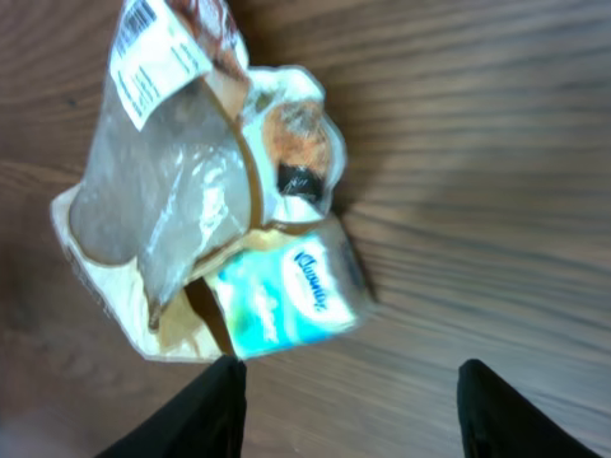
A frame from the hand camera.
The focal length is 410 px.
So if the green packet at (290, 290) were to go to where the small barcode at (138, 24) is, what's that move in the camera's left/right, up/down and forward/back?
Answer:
left: 57mm / up: 108mm / back: 22mm
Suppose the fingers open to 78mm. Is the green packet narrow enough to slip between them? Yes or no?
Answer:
yes
